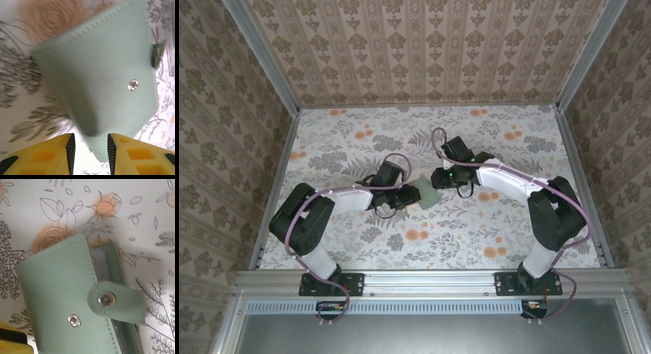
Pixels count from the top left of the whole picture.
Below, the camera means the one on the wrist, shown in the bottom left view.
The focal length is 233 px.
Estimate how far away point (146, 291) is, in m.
0.163
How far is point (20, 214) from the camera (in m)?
0.197
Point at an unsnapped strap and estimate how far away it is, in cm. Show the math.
Pixel: (118, 301)
Edges: (113, 319), (123, 285)
Size in pixels = √((123 - 113)² + (319 - 285)²) = 35 px
Real size ≈ 2.2 cm
Depth = focal length · real size / size in pixels = 233 · 2.2 / 35 = 14.6 cm
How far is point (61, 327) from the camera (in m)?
0.158
